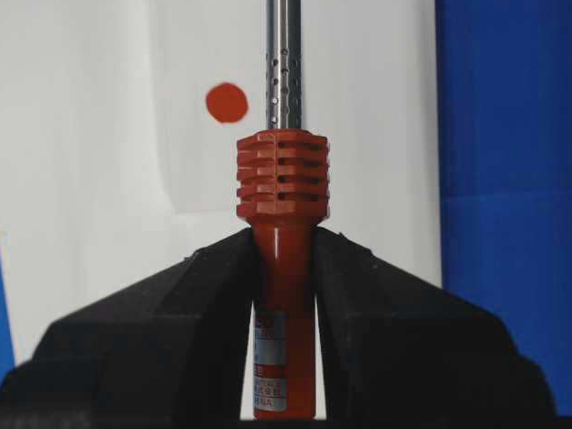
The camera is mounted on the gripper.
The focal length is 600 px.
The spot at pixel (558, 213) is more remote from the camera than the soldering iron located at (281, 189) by 186 millimetres.
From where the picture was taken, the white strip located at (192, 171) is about 292 millimetres away.
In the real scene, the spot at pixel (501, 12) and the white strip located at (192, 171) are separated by 182 millimetres, point to point.
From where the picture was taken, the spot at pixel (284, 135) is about 151 millimetres away.
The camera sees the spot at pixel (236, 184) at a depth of 295 millimetres.
